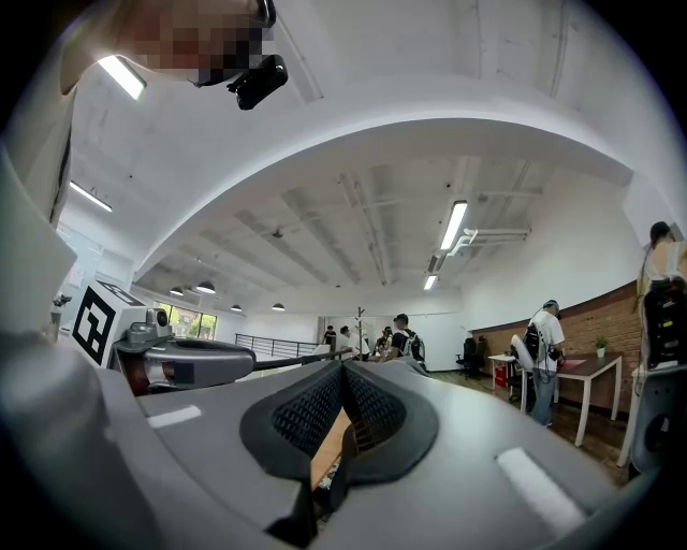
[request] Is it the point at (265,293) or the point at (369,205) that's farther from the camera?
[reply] point at (265,293)
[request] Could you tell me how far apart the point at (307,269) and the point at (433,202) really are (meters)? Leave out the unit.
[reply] 4.14
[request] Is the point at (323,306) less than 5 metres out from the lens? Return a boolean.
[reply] False
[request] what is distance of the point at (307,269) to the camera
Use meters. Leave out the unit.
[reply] 5.36
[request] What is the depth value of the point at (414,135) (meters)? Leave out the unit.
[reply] 0.60
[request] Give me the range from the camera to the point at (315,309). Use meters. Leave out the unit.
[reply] 6.42
